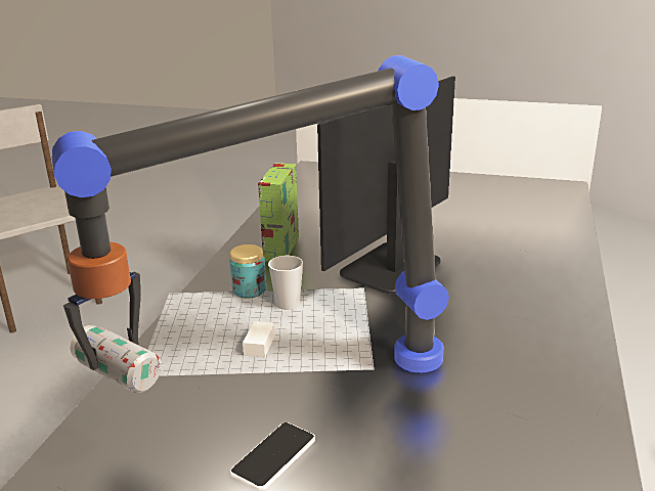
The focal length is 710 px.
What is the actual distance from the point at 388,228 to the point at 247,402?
568 mm

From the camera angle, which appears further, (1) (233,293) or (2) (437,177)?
(2) (437,177)

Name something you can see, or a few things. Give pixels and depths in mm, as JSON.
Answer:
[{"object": "box", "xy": [278, 210], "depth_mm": 1695}, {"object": "monitor", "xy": [374, 187], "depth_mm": 1557}, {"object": "block", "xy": [258, 339], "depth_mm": 1392}, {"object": "jar", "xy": [248, 271], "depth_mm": 1563}]

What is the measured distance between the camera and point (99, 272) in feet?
3.333

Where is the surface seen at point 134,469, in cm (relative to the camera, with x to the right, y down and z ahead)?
(-30.3, 35.2, 112.4)

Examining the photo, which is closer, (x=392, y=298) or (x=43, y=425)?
(x=392, y=298)

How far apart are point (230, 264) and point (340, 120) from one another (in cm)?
41.6

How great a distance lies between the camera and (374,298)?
1.588m

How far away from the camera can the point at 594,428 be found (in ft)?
3.870

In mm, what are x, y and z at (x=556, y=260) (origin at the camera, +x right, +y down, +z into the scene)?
(566, 37, 1735)

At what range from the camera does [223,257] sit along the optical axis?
1788 millimetres

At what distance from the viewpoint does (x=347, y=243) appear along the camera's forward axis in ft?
5.028

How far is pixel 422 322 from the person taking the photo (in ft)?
4.268

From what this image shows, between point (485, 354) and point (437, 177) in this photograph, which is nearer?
point (485, 354)

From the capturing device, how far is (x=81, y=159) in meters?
0.946

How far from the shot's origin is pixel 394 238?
1639 millimetres

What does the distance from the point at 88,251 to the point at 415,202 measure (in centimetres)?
52.2

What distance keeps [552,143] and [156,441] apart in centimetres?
155.6
